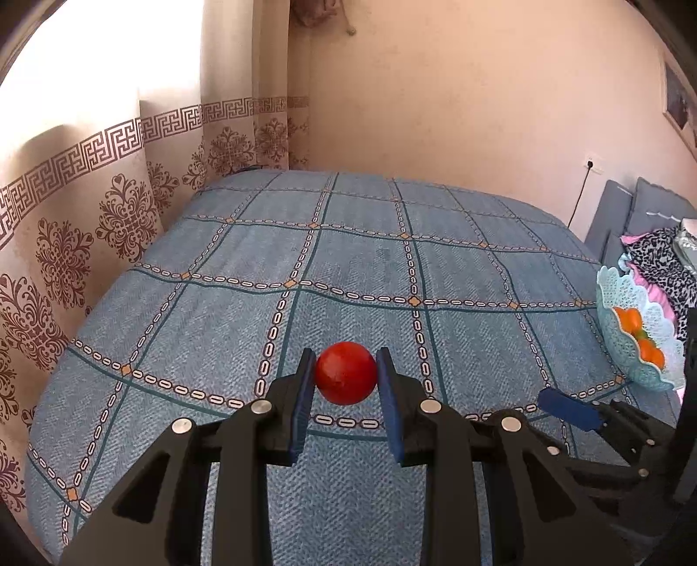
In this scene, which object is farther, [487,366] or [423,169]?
[423,169]

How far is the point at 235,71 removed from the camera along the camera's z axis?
1.413 feet

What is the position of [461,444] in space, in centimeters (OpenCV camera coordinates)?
(3.2, 4.4, 6.0)

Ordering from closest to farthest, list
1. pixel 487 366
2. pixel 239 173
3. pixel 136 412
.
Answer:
pixel 136 412
pixel 487 366
pixel 239 173

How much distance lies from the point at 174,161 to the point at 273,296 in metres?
0.382

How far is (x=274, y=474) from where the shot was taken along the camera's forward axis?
0.133 m

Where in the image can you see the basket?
(610, 288)

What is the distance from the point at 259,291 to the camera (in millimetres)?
257

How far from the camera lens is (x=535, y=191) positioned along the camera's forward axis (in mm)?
1080

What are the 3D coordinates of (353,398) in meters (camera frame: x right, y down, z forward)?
(0.003, 0.049, 0.111)

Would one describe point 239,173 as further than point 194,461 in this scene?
Yes

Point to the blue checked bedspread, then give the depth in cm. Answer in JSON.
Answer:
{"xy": [370, 270], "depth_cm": 30.0}

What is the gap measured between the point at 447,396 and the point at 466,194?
1.671 feet

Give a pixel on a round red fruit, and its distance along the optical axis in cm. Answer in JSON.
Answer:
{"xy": [346, 378], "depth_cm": 10.8}

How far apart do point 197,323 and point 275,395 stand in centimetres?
16.9

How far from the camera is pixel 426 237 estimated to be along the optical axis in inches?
14.31

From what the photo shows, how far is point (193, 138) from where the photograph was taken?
0.388 meters

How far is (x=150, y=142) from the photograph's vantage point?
335 millimetres

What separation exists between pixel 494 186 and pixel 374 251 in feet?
3.760

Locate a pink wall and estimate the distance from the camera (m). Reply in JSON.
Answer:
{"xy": [458, 109], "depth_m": 0.919}

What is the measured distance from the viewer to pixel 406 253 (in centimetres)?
33.2
